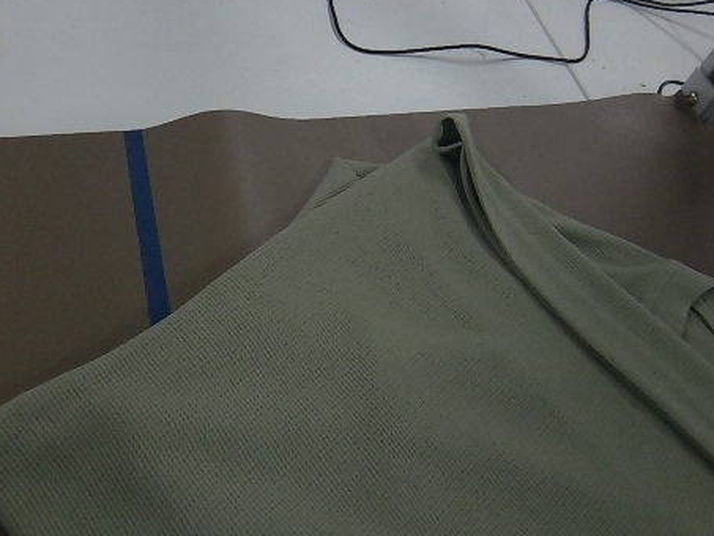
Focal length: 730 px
If I'm looking through this camera, how far away is the white side table at (x=205, y=10)?

24.6in

checking depth order, the shirt at (x=440, y=420) or point (x=169, y=492) nearer the camera?

Point (x=169, y=492)

Which one is less deep in the scene, point (x=618, y=16) or point (x=508, y=344)?

Point (x=508, y=344)

Camera distance of point (x=434, y=415)?

13.4in

Can you estimate how far point (x=508, y=344) is from the white side table at (x=205, y=10)?

16.5in

What's the z-distance of point (x=185, y=308) from the camera?

13.5in

What's the camera depth reading for point (x=66, y=223)?

14.0in

From the camera's point of view, is point (x=54, y=117) more than 42in away?

No

